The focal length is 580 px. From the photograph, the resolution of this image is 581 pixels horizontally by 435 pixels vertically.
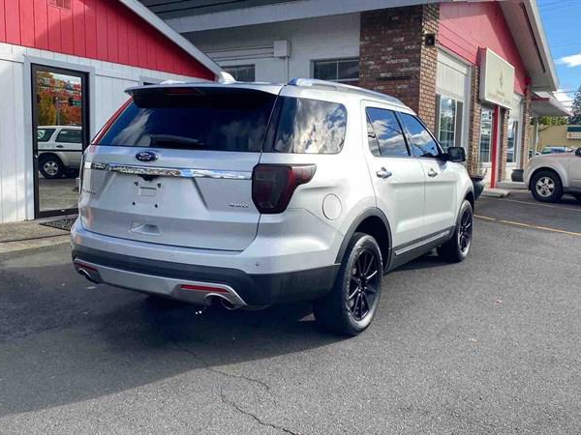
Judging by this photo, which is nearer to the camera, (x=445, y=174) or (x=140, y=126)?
(x=140, y=126)

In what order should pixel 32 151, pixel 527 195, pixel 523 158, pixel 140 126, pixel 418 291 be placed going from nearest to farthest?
pixel 140 126 < pixel 418 291 < pixel 32 151 < pixel 527 195 < pixel 523 158

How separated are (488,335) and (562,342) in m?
0.54

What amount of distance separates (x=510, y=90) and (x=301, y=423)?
16441mm

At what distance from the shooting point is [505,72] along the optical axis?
16509 millimetres

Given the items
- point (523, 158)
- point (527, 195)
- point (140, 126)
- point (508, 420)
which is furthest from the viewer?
point (523, 158)

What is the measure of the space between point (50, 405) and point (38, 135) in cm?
663

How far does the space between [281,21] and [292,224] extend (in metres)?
9.80

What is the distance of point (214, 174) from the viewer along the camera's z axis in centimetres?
361

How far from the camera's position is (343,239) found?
4.00 meters

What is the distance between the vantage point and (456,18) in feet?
42.3

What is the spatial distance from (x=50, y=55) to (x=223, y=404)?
7425 millimetres

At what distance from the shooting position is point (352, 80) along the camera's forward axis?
12.3 m

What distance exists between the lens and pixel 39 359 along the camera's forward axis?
3946mm

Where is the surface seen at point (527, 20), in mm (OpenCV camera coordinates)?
(6825, -5683, 16310)

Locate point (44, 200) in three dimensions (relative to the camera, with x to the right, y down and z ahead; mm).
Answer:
(-3900, -269, 9343)

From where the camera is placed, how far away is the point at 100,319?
477 centimetres

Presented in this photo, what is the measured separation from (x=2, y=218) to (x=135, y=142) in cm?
561

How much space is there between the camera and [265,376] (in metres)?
3.68

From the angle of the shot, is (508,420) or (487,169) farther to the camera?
(487,169)

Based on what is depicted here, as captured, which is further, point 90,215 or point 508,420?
point 90,215

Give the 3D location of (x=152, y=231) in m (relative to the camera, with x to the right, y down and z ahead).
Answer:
(-0.90, 0.09, 3.80)

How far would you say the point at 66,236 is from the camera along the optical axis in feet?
26.3
